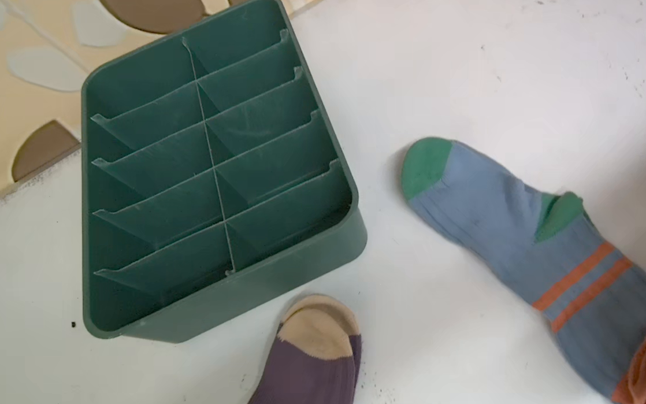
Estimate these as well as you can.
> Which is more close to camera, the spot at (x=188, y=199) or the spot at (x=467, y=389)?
The spot at (x=467, y=389).
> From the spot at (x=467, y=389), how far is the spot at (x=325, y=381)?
Around 11.7cm.
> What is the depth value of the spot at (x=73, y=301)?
Around 46.5cm.
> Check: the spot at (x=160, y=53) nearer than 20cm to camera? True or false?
False.
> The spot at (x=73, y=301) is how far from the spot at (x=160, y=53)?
Around 27.0cm.
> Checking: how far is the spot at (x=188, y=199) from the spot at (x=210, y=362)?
Around 14.7cm.
